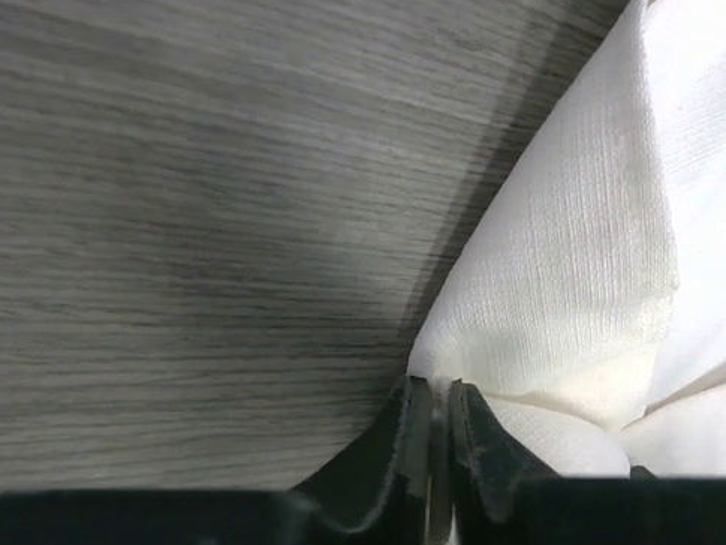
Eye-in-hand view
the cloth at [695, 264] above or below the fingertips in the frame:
above
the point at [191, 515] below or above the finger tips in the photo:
below
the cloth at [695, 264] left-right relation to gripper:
right
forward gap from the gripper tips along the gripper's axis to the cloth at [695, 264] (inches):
2
